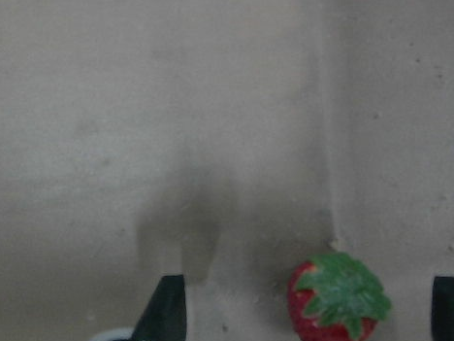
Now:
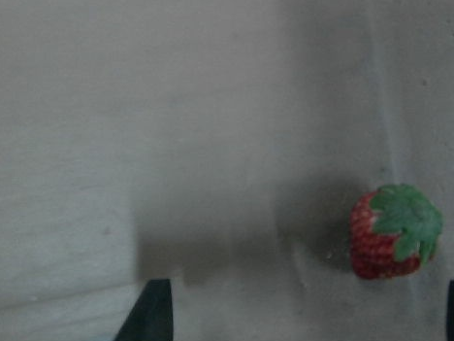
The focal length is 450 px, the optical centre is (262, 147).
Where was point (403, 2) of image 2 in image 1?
[359, 18]
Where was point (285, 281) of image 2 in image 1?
[203, 328]
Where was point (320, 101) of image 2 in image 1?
[253, 134]
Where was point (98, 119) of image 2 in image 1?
out of view
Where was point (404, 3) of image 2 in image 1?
[360, 20]
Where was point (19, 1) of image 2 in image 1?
out of view
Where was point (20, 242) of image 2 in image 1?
out of view
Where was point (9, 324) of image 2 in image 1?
out of view
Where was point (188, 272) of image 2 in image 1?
[96, 317]
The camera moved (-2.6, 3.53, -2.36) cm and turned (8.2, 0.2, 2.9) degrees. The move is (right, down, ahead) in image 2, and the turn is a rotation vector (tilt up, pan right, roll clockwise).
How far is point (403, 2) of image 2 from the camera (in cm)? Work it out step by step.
Same point in image 1: (359, 18)
Lens distortion: small
Without the rotation = (359, 18) rotated by (-8.2, -0.2, -2.9) degrees = (350, 81)
Shift in y = 81 - 2 = 79 px
Pixels from centre = 81 - 147 = -66 px
Depth = (focal length × move down - pixels from centre × move ahead) / shift = (450 × 3.53 - (-66) × (-2.36)) / 79 = (1588.5 - 155.76) / 79 = 1432.74 / 79 = 18.1 cm
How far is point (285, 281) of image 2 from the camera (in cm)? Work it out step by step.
Same point in image 1: (203, 328)
Lens distortion: small
Without the rotation = (203, 328) rotated by (-8.2, -0.2, -2.9) degrees = (209, 411)
Shift in y = 411 - 281 = 130 px
Pixels from centre = 411 - 147 = 264 px
Depth = (focal length × move down - pixels from centre × move ahead) / shift = (450 × 3.53 - 264 × (-2.36)) / 130 = (1588.5 - (-623.04)) / 130 = 2211.54 / 130 = 17.0 cm
